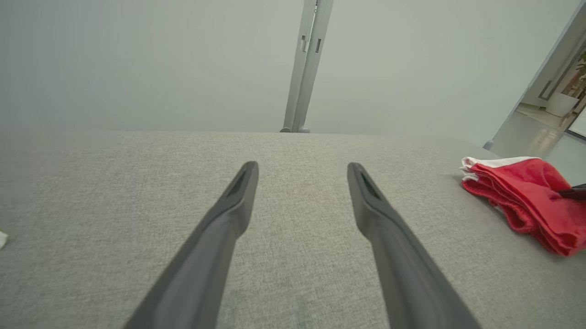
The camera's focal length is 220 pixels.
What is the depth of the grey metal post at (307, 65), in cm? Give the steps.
True size: about 7.4 cm
Endpoints: (293, 63), (318, 68)
Size in the image = sqrt((318 - 293)^2 + (68 - 63)^2) = 25 px
Distance from the camera = focal length * true size / size in the image = 220 * 7.4 / 25 = 65.1 cm
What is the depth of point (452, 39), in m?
0.72
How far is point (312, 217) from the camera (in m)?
0.22
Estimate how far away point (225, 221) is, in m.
0.07
